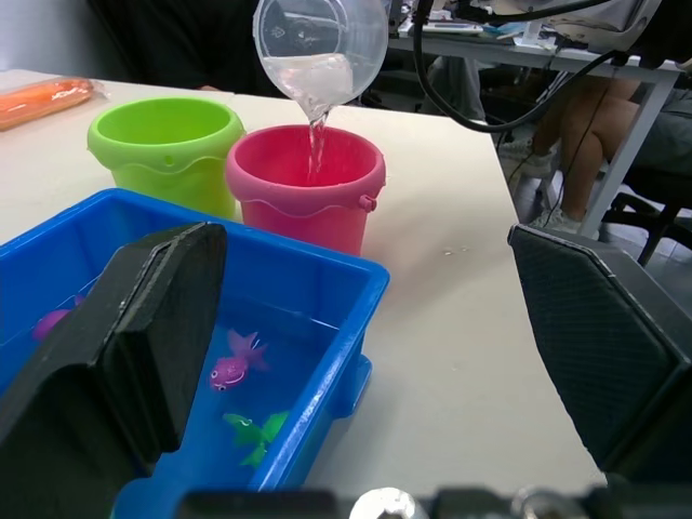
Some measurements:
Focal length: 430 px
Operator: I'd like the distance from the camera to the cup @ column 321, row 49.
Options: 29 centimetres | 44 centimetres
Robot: 29 centimetres
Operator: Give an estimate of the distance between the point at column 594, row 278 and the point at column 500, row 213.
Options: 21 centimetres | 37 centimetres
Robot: 37 centimetres
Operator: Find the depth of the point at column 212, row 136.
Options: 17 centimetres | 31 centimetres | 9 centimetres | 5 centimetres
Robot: 31 centimetres
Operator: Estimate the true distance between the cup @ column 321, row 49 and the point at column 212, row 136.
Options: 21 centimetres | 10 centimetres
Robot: 10 centimetres
